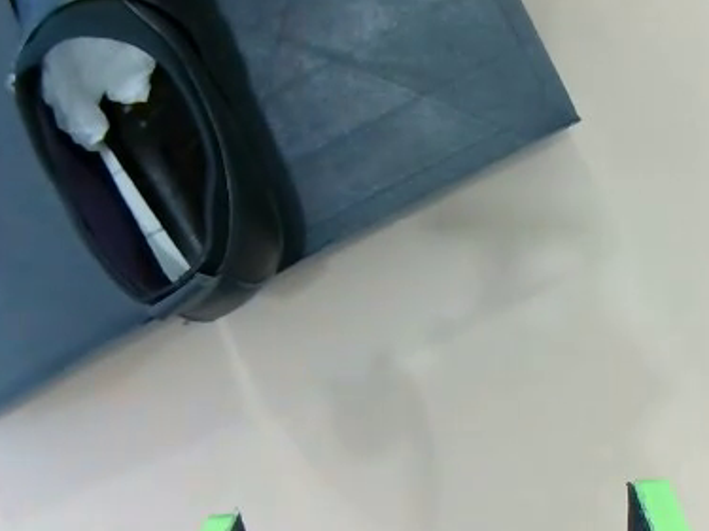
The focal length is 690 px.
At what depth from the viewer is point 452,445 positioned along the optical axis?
1.196 feet

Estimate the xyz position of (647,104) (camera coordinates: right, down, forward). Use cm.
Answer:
(15.8, -9.1, 34.7)

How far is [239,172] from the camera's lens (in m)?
0.25

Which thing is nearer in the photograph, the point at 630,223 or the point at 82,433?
the point at 630,223

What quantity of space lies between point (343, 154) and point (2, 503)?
1.158ft

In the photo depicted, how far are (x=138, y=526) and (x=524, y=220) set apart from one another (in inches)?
11.94

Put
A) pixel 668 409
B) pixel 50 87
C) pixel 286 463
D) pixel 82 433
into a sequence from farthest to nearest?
pixel 82 433
pixel 286 463
pixel 668 409
pixel 50 87

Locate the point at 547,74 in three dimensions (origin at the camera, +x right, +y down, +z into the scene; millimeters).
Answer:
(86, -88, 297)

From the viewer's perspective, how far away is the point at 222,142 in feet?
0.78

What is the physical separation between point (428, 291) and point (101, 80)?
0.20 meters

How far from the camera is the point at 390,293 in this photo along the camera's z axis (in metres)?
0.38

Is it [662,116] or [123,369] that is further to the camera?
[123,369]

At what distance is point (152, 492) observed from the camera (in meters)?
0.41

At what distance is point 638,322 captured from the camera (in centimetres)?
34.4

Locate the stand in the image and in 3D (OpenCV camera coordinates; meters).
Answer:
(392,27), at (0.015, -0.109, 0.301)

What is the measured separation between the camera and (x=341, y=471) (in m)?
0.38

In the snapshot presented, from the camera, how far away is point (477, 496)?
1.182 feet

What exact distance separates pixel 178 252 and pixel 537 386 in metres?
0.20
